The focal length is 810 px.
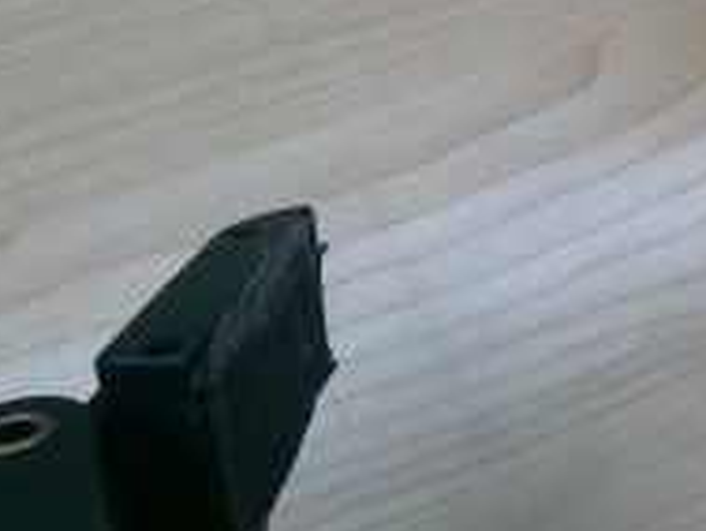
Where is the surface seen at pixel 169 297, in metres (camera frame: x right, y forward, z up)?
(-0.018, 0.088, -0.003)

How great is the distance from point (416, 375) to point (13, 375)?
0.242ft

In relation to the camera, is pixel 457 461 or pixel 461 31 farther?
pixel 461 31

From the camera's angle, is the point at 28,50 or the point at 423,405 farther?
the point at 28,50

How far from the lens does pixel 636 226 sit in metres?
0.16

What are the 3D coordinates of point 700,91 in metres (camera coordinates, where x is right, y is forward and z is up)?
(0.079, 0.175, 0.040)

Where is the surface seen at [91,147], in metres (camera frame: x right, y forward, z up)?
(-0.054, 0.190, 0.025)

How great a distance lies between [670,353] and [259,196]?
0.295 ft

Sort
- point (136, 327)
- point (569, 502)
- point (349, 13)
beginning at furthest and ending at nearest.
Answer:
point (349, 13)
point (569, 502)
point (136, 327)

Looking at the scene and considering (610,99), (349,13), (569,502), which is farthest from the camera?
(349,13)

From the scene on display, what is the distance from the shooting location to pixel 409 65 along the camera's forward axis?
0.19 meters

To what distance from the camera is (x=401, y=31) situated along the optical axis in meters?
0.20

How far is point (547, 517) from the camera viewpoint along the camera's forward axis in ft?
0.44

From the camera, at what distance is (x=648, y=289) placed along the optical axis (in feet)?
0.50

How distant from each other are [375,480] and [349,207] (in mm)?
58

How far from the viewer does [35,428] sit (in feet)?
0.26

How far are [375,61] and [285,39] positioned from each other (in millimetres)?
23

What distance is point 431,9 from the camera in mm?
198

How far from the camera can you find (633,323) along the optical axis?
0.15m

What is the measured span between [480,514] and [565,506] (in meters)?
0.01

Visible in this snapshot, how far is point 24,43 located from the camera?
209mm

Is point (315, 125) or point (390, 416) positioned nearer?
point (390, 416)

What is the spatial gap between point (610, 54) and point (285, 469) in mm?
133
